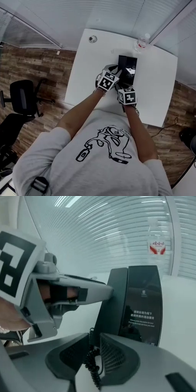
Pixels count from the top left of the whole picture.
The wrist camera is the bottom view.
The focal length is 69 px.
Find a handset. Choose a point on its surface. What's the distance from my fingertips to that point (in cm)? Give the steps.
Where the fingertips would meet: pixel (92, 333), depth ≈ 10.7 cm
Handset: pixel (117, 299), depth ≈ 13.7 cm
Forward = object depth - fingertip depth = 13.7 - 10.7 = 3.0 cm
Right of the fingertips ≈ 4.9 cm
Down from the fingertips ≈ -5.5 cm
Distance = √(forward² + right² + down²) = √(3.0² + 4.9² + (-5.5)²) = 8.0 cm
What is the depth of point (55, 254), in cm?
60.4
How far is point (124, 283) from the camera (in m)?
0.143
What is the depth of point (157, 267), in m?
0.118
